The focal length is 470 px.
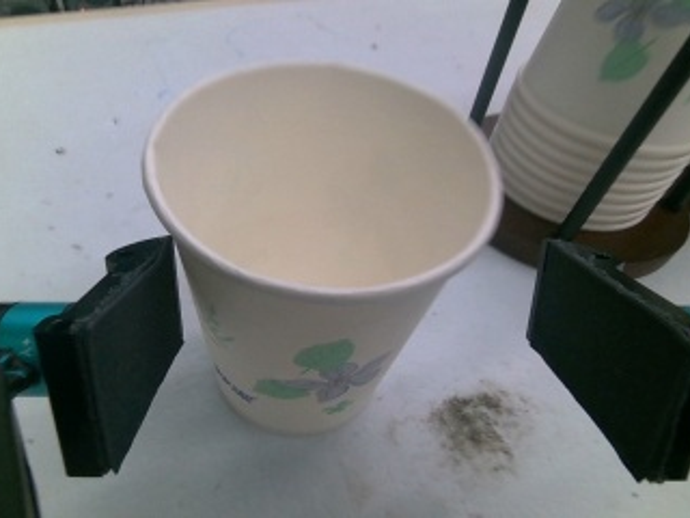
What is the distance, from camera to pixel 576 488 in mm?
134

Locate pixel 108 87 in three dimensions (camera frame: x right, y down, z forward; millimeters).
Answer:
(-132, -96, 251)

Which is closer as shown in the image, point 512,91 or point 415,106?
point 415,106

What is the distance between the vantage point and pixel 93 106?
0.773ft

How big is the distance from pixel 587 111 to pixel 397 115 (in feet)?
0.308

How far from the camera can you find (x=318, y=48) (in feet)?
1.039

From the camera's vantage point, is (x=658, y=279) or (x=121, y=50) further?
(x=121, y=50)

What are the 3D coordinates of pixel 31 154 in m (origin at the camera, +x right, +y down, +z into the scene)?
(-0.144, -0.048, 0.203)

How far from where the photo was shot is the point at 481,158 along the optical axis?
0.093 meters

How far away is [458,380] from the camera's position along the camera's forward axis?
0.498 feet

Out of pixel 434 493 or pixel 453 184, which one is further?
pixel 434 493

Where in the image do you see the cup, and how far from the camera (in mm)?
(320, 268), 130 mm

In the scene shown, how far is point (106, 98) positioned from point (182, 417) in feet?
0.630

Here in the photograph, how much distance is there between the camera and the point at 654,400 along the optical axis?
0.237ft

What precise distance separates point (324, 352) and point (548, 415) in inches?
3.68

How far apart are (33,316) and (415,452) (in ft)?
0.342

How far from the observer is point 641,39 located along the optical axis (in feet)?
0.482

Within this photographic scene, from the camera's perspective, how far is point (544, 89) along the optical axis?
0.570 ft
